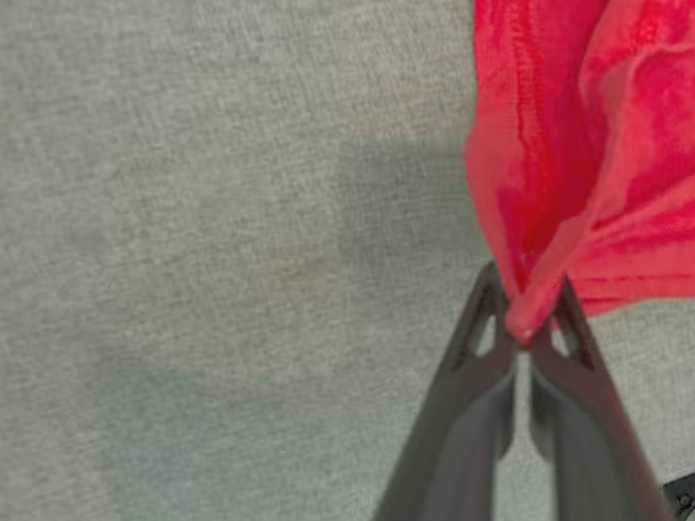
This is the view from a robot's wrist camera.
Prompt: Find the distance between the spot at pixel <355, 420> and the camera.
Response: 7 inches

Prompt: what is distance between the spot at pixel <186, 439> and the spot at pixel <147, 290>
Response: 2 inches

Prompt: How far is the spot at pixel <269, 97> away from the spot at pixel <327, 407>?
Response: 3 inches

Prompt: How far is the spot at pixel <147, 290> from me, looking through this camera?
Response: 7 inches

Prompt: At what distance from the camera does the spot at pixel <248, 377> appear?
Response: 7 inches

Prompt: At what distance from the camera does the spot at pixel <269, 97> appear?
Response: 6 inches

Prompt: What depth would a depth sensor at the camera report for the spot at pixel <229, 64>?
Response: 6 inches

